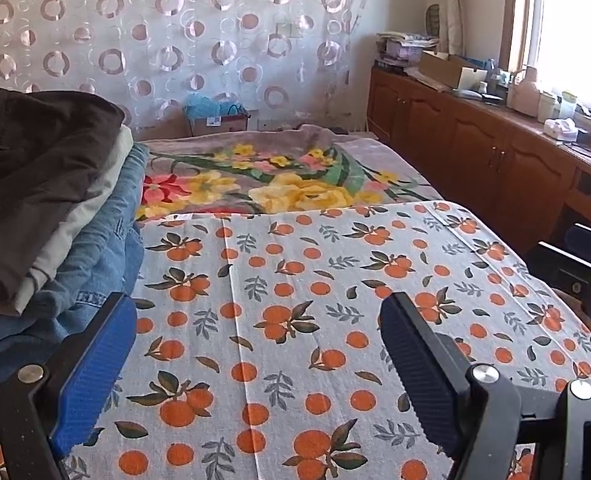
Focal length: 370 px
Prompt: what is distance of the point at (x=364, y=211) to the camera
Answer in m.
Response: Around 0.530 m

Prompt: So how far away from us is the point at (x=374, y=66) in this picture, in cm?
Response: Around 217.4 cm

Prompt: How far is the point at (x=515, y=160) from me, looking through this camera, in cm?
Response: Around 137.1 cm

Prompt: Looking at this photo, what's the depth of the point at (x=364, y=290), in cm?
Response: Around 39.7 cm

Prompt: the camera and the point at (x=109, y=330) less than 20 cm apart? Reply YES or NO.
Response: YES

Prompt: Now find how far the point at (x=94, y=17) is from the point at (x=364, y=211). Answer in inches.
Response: Around 72.0 in

